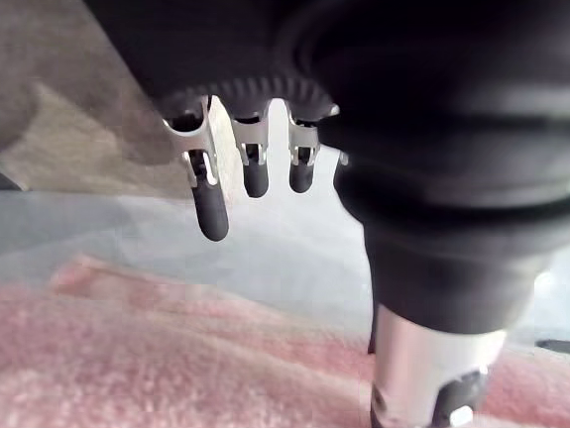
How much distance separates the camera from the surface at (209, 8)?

6.8 centimeters

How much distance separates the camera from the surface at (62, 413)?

10.0 centimeters

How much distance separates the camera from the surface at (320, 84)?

7.4 centimeters

